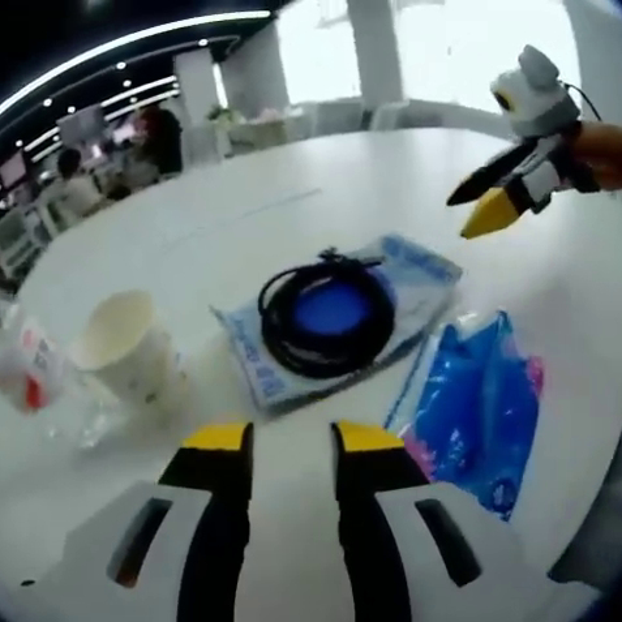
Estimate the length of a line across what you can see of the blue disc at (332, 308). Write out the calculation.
Real span ~ 6.0 cm
Endpoints: (296, 322), (362, 297)
Apparent span = sqrt((362 - 296)**2 + (322 - 297)**2) = 71 px
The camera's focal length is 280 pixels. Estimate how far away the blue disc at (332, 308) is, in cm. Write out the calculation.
Distance from the camera = focal length * real span / apparent span = 280 * 6.0 / 71 = 23.7 cm
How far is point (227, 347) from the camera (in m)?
0.232
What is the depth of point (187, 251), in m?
0.383
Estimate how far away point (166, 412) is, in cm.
17.8
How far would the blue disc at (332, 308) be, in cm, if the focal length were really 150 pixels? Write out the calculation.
Distance from the camera = focal length * real span / apparent span = 150 * 6.0 / 71 = 12.7 cm
